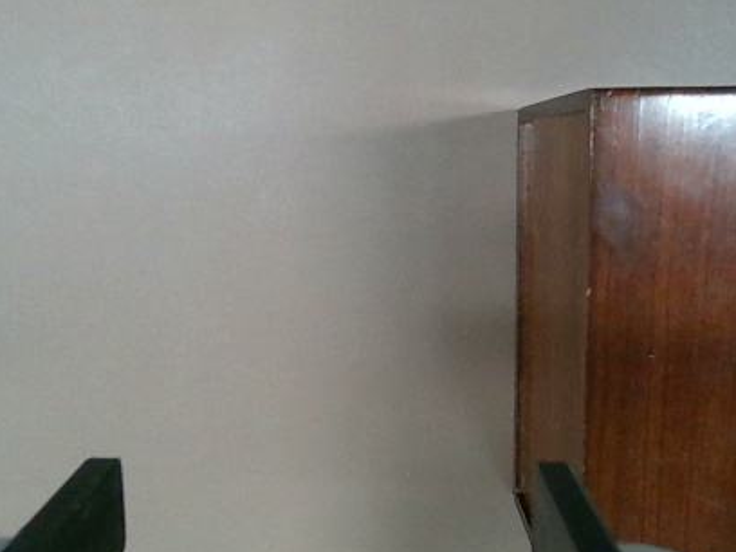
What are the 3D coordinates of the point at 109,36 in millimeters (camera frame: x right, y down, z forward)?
(-220, -203, 582)

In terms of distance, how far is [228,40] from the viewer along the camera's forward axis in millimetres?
580

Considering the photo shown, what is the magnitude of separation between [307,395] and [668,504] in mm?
317

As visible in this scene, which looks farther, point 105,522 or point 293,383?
point 293,383

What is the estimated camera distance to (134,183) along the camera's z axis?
0.603 meters

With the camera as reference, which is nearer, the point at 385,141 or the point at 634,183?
the point at 634,183

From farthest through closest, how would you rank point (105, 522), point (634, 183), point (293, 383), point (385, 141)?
point (293, 383) > point (385, 141) > point (634, 183) > point (105, 522)

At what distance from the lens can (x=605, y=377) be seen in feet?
1.331

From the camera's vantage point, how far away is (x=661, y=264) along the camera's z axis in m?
0.393

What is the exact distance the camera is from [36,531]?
12.2 centimetres

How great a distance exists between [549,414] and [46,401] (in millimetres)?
443

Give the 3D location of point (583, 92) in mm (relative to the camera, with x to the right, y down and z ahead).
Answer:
(123, -105, 393)

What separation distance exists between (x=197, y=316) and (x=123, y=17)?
0.867 ft

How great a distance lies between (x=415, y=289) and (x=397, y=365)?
7.0 centimetres

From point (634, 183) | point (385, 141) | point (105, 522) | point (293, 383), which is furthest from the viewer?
point (293, 383)

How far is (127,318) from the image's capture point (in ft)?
2.048

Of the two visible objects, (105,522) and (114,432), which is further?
(114,432)

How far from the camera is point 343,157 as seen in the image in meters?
0.595

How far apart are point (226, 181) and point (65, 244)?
15.4cm

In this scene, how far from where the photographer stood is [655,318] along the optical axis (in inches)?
15.69

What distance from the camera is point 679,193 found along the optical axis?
15.19 inches

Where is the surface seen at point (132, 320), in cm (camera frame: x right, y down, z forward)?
(-20.9, 3.9, 62.4)

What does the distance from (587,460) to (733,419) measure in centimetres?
8.8
